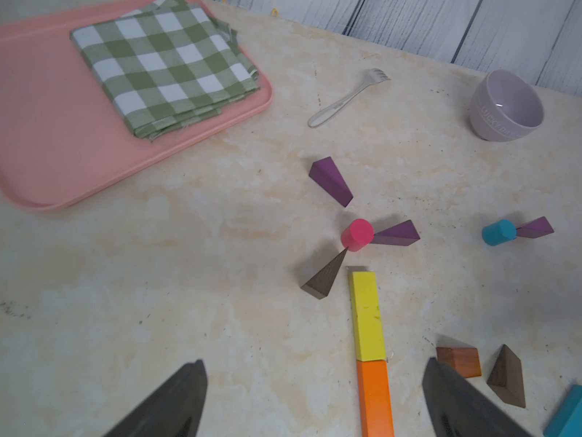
What is the depth value of the blue cylinder at <498, 233>?
Options: 59 mm | 181 mm | 103 mm | 318 mm
=> 318 mm
farther from camera: the spot at pixel <435, 148> or the spot at pixel <234, 155>?
Options: the spot at pixel <435, 148> | the spot at pixel <234, 155>
=> the spot at pixel <435, 148>
What distance is the spot at pixel <533, 189> from the camera at?
Options: 1209 mm | 402 mm | 2098 mm | 697 mm
=> 402 mm
